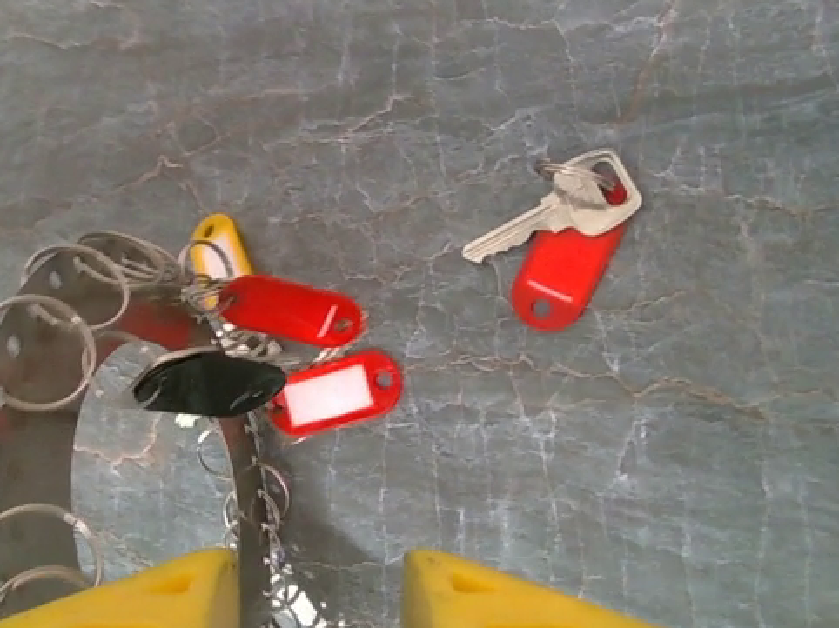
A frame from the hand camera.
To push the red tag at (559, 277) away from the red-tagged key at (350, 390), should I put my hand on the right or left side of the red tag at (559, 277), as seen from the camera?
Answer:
Left
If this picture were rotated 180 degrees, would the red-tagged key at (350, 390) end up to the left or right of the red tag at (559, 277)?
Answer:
Right
